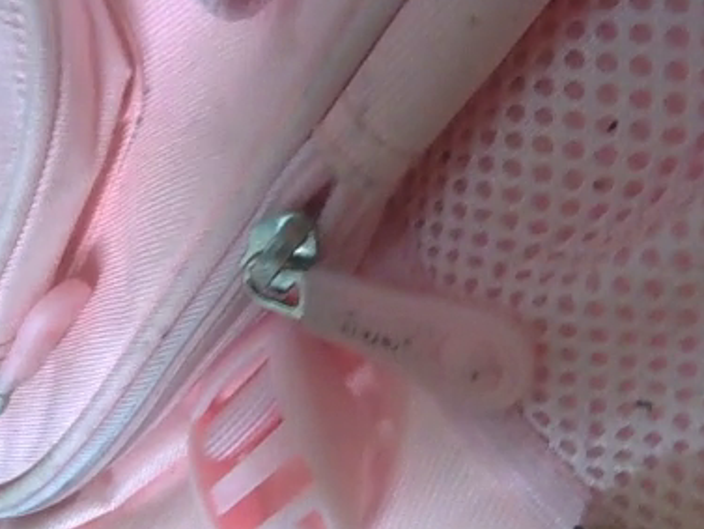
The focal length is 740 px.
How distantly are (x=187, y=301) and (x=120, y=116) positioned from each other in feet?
0.119

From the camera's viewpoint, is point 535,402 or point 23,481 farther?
point 23,481

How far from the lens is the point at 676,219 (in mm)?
80

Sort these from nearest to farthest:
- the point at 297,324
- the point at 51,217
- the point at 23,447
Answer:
the point at 297,324, the point at 51,217, the point at 23,447

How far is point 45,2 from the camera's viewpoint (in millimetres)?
113

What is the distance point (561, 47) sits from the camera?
85 mm

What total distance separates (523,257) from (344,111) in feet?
0.090

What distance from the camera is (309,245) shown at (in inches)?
3.75

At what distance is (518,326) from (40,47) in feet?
0.271

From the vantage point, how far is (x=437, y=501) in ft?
0.323

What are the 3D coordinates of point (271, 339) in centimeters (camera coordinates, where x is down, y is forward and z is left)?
(1.1, 10.6, 1.2)

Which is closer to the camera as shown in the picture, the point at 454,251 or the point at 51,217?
the point at 454,251

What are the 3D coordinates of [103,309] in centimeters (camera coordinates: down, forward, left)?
(0.8, 13.2, 4.5)

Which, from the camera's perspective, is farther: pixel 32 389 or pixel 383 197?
pixel 32 389

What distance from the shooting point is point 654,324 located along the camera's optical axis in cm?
8.2

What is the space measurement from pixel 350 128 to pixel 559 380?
3.9 cm

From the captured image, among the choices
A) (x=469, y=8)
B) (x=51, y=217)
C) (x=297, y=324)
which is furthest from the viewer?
(x=51, y=217)

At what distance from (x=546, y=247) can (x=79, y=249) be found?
0.088m

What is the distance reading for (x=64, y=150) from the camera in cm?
12.0

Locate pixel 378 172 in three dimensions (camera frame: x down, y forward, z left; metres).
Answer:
(-0.011, 0.090, -0.003)

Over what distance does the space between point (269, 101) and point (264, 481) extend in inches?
2.09

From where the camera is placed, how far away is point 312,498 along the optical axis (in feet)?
0.324

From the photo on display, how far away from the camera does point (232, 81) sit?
10.5 cm
